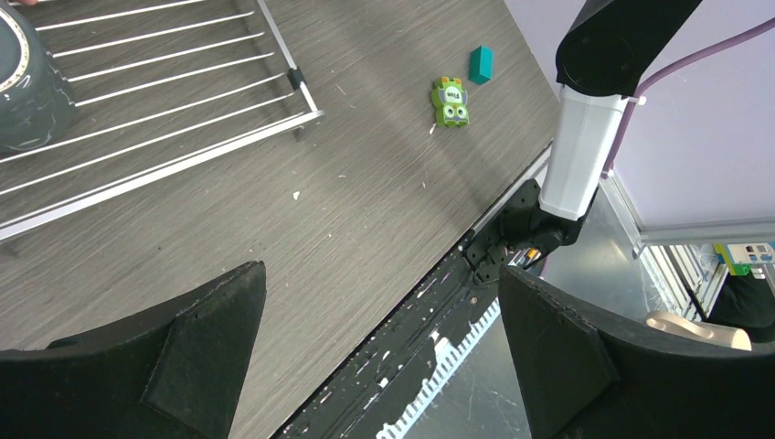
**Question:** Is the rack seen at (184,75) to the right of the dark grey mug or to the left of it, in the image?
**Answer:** right

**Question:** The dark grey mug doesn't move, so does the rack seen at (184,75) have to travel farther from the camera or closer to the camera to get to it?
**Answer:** closer

